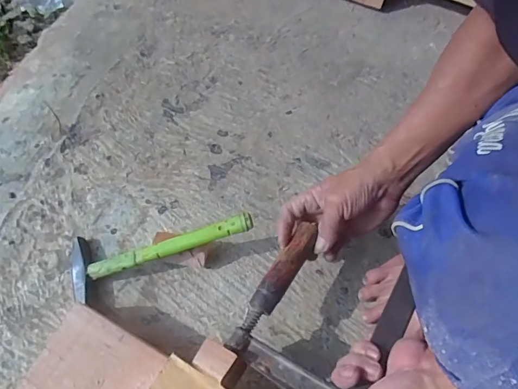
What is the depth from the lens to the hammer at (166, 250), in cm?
54.2
